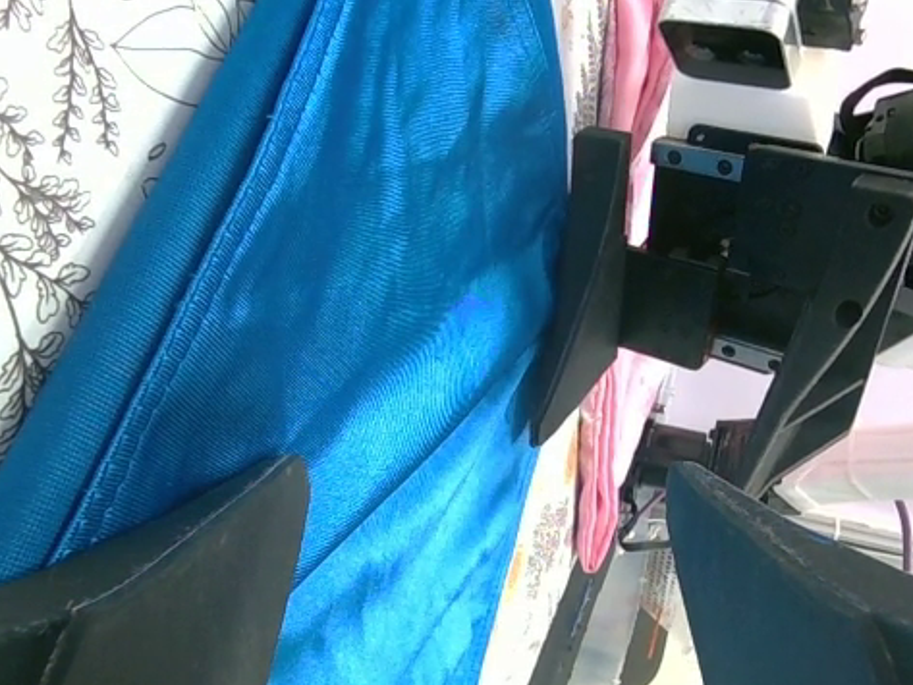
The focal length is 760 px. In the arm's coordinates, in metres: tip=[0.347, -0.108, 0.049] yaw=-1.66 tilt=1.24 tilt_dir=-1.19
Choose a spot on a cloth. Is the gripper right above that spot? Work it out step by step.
Cloth: pixel (329, 290)
Where the gripper would land: (315, 441)
Gap right in the image ≈ 0.009 m
Gap up in the image ≈ 0.031 m
Image right, in the arm's axes = (cos(yaw), sin(yaw)) = (cos(-1.66), sin(-1.66)) = (-0.089, -0.996)
Image up, in the arm's axes = (-sin(yaw), cos(yaw)) = (0.996, -0.089)
Move = gap right × image right + gap up × image up = 0.009 × (-0.089, -0.996) + 0.031 × (0.996, -0.089) = (0.030, -0.012) m
New position = tip + move = (0.347, -0.108) + (0.030, -0.012) = (0.377, -0.120) m
Length of the move = √(0.030² + (-0.012)²) = 0.032 m
Lined up (within 0.02 m)? 0.032 ≥ 0.02, so no
